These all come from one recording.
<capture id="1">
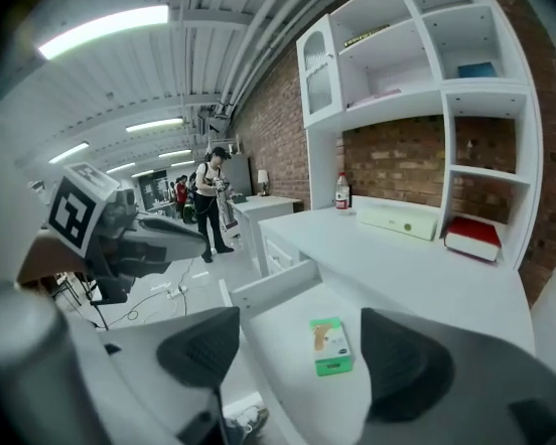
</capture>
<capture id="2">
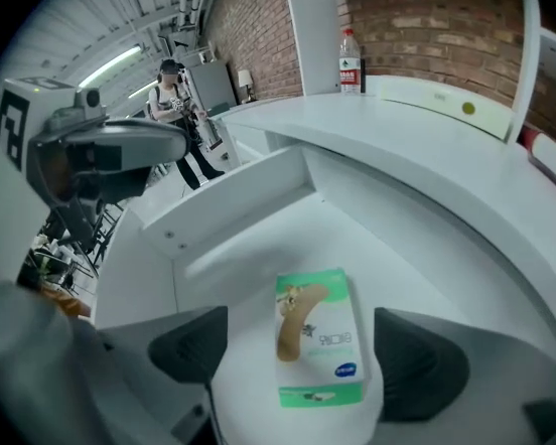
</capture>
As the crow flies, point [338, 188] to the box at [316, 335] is 18.6 centimeters.
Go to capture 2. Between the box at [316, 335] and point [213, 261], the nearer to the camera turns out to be the box at [316, 335].
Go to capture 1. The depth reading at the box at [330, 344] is 24.5 centimeters.
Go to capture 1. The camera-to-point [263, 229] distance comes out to 79.7 centimeters.
